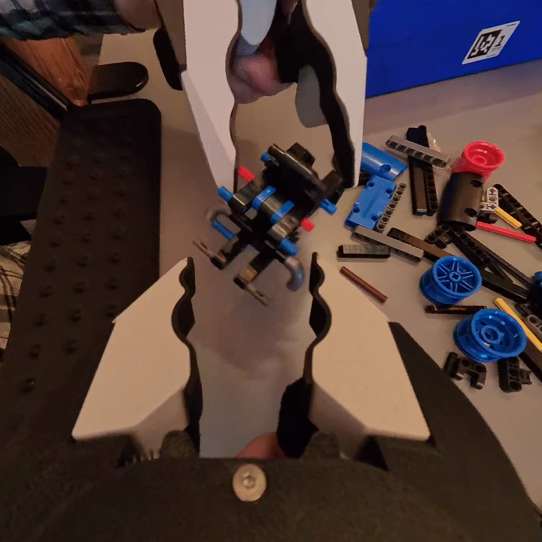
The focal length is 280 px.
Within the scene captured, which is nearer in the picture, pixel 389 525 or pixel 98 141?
pixel 389 525

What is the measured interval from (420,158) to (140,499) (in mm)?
301

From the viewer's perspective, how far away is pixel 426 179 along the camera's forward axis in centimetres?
25.5

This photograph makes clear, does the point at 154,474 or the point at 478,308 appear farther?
the point at 478,308

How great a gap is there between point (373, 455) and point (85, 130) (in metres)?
0.339

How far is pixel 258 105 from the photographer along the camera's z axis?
12.45 inches

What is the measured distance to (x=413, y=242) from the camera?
22.6 centimetres

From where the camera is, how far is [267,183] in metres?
0.142

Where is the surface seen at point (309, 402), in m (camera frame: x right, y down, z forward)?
(0.010, 0.035, 0.074)

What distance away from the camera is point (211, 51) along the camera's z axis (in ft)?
0.440

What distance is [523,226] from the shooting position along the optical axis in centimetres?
23.9

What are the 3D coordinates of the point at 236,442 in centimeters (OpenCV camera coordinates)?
(-2.2, 10.5, 16.6)

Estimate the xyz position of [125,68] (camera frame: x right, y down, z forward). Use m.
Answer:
(-0.177, -0.242, 0.344)

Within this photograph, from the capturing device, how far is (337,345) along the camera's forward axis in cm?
8.3

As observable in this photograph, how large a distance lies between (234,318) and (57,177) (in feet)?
0.661

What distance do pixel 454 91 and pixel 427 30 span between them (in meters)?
0.079

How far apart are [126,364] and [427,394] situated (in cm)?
7.7

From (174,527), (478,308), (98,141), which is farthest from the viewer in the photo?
(98,141)

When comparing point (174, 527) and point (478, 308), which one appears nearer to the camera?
point (174, 527)

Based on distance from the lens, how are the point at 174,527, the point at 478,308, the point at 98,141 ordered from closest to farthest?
1. the point at 174,527
2. the point at 478,308
3. the point at 98,141

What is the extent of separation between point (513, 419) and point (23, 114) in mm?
743

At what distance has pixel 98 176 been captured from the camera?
0.795 ft

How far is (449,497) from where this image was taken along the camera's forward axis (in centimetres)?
5.1
